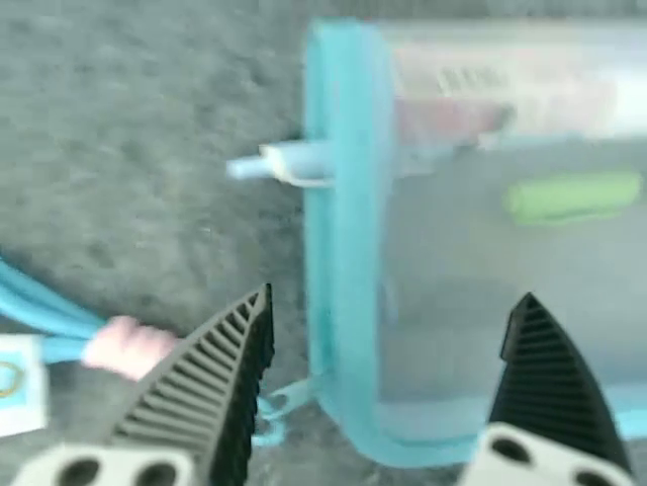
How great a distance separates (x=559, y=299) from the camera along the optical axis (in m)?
0.14

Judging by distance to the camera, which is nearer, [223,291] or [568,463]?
[568,463]

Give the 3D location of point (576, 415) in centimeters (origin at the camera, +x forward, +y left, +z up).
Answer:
(8.3, -4.6, -3.1)

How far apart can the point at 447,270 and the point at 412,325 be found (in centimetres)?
2.0

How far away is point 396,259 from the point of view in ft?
0.45

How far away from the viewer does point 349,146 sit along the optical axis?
105 millimetres

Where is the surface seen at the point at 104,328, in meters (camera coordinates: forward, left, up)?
(0.131, 0.061, -0.024)

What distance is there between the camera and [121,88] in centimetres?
13.3

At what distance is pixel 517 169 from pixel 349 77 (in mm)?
65

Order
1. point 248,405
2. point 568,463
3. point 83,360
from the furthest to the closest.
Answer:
point 83,360 > point 248,405 > point 568,463

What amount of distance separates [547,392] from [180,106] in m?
0.12

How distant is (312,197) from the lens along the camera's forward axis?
0.13 meters

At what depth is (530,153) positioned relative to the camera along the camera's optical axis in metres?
0.14

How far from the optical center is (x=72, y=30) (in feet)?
0.43

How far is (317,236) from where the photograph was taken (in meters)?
0.13

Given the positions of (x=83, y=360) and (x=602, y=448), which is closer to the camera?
(x=602, y=448)

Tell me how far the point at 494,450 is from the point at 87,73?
139 mm

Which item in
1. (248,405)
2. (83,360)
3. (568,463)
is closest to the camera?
(568,463)

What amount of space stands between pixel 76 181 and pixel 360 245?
0.281 ft

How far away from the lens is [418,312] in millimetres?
138

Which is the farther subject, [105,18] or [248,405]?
[105,18]

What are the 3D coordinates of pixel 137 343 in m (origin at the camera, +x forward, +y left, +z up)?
(0.130, 0.051, -0.028)
